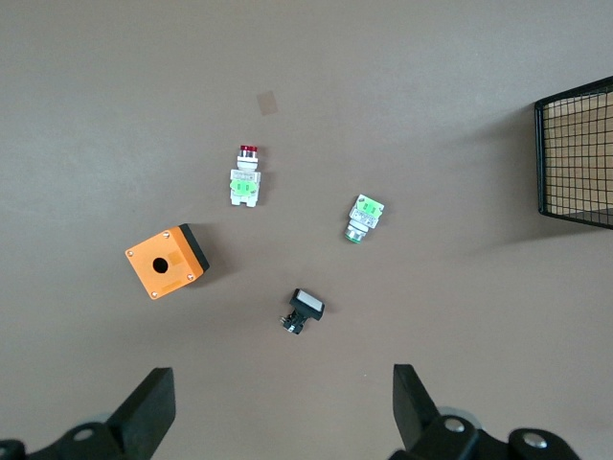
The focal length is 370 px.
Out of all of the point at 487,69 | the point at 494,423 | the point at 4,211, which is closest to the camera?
the point at 487,69

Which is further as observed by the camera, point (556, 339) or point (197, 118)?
point (556, 339)

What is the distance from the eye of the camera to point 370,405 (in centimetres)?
59.6

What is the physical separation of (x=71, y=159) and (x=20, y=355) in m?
0.335

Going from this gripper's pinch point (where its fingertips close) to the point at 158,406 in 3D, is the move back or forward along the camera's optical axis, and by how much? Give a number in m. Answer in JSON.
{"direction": "back", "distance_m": 0.030}

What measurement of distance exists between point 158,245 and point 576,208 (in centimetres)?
56.9

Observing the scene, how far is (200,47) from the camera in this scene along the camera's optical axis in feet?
1.662

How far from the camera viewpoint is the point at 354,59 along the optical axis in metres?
0.503

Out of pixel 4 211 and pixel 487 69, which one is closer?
pixel 487 69

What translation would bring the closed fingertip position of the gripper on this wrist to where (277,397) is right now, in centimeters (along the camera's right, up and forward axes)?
(-4.2, -20.2, 43.5)

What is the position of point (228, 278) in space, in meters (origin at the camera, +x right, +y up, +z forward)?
(-0.123, -0.067, 0.565)

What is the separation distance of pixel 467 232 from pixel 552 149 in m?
0.157

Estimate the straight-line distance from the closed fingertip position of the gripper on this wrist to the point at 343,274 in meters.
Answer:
0.399

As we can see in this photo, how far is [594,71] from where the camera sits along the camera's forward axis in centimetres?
49.6

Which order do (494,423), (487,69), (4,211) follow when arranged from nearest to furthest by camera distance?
(487,69), (4,211), (494,423)

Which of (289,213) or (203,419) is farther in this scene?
(203,419)

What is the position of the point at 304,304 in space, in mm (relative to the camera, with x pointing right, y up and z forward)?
(-8, -101, 537)

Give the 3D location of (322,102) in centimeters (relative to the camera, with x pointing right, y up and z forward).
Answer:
(1.8, 18.3, 51.5)

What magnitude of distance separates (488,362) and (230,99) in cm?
55.5

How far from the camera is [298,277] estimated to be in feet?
1.842

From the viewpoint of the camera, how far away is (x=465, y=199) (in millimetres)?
533

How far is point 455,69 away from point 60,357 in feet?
2.444

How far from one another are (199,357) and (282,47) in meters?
0.481

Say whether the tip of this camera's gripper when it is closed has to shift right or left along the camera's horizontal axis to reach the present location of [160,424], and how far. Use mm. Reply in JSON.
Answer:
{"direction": "left", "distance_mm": 45}

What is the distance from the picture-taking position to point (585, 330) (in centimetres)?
56.1

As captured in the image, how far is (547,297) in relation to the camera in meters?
0.554

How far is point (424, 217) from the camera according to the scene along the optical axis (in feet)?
1.768
